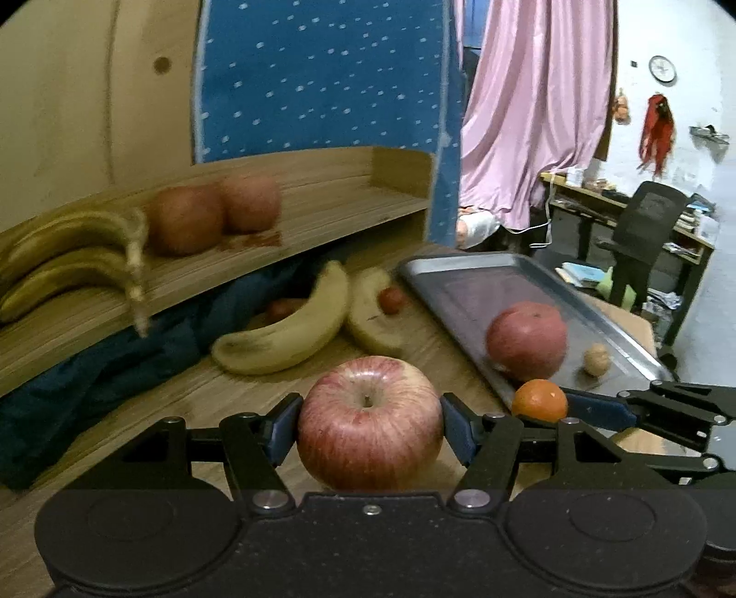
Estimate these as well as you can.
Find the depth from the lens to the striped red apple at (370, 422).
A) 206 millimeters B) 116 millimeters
B

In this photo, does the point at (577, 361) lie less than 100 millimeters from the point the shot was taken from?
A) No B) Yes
A

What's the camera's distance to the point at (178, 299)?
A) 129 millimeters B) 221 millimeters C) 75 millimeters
B

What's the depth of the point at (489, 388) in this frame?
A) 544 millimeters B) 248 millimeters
B

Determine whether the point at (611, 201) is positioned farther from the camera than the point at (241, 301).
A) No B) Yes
B

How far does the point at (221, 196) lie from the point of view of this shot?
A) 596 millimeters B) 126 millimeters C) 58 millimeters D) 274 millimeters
D

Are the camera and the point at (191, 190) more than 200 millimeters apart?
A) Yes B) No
A

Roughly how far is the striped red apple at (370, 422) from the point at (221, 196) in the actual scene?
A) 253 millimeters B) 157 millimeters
A

